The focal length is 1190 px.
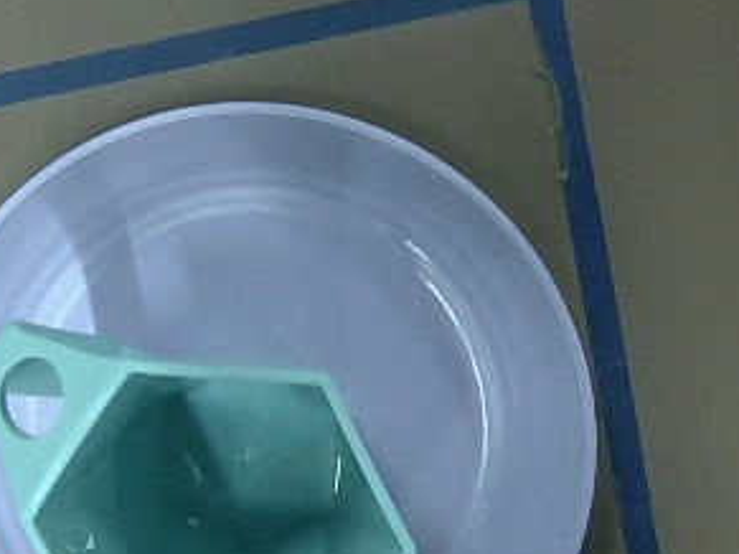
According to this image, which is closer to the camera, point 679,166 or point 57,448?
point 57,448

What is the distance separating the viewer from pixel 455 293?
14.17 inches

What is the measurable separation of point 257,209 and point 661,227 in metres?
0.122

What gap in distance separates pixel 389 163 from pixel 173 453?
0.111 meters

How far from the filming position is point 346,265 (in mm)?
362

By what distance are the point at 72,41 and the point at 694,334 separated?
0.209 m

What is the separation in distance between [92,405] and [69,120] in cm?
12.7

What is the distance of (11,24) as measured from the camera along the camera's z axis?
360 mm

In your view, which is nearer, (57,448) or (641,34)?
(57,448)

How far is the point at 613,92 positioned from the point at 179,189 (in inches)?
5.22

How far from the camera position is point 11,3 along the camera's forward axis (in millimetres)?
359

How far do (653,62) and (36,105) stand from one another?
0.186 metres

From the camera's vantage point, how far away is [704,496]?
0.373 metres

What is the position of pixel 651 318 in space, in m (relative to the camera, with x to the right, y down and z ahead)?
(0.085, 0.013, 0.369)

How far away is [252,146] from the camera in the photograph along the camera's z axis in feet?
1.158

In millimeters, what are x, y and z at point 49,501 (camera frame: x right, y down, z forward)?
(-75, 53, 271)

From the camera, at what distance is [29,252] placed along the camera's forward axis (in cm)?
35.3

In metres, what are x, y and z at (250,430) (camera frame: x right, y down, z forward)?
(-0.037, 0.048, 0.365)

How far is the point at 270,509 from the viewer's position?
36.6cm

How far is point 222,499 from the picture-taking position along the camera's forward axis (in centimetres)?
36.6
